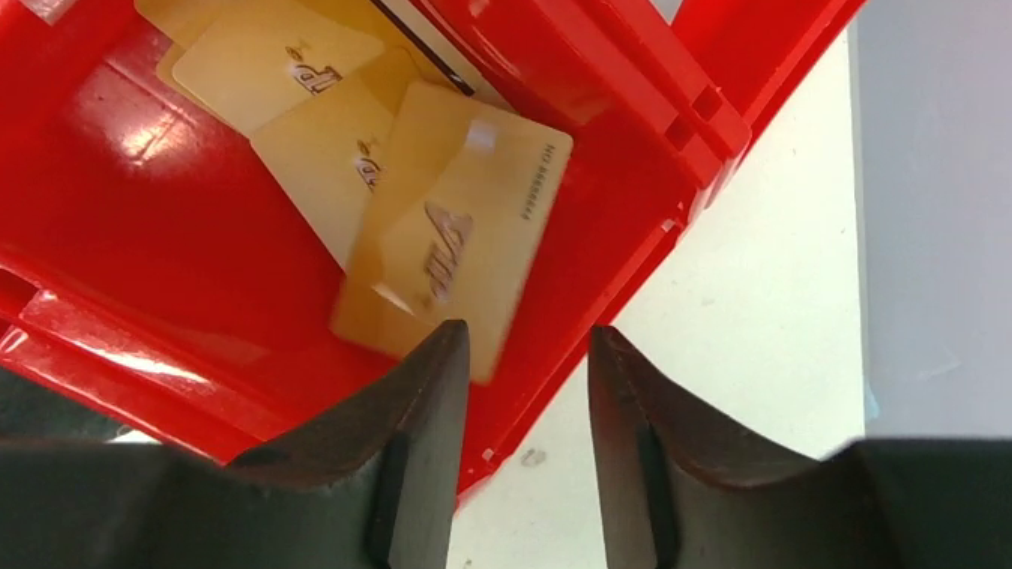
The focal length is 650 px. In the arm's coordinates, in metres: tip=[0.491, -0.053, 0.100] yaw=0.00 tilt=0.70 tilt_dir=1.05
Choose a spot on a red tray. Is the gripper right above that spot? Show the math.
Red tray: pixel (583, 15)
Going straight down, the gripper lands at: (461, 272)
Gap right in the image: about 0.017 m
Gap up in the image: about 0.069 m
Image right, in the arm's axes = (cos(yaw), sin(yaw)) = (cos(0.00), sin(0.00)) = (1.000, 0.000)
Image up, in the arm's axes = (-sin(yaw), cos(yaw)) = (0.000, 1.000)
Move = gap right * image right + gap up * image up = 0.017 * (1.000, 0.000) + 0.069 * (0.000, 1.000) = (0.017, 0.069) m
Goal = tip + move = (0.491, -0.053) + (0.017, 0.069) = (0.508, 0.016) m
Length of the move = sqrt(0.017^2 + 0.069^2) = 0.071 m
Lined up (within 0.02 m)? 0.071 >= 0.02, so no
